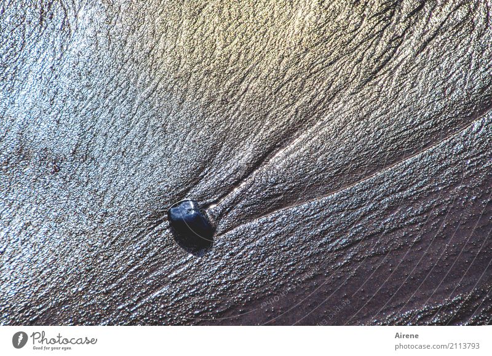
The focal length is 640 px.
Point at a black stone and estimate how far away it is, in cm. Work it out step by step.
Location: (190, 227)
Opposite edges: (177, 202), (205, 252)
Span in pixels = sqrt((205 - 177)**2 + (252 - 202)**2) = 57 px
Actual span ~ 4.2 cm
Distance from the camera = focal length * actual span / span in pixels = 640 * 4.2 / 57 = 47.2 cm
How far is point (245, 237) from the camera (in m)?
0.470
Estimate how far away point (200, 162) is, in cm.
50.0
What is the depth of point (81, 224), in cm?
48.5
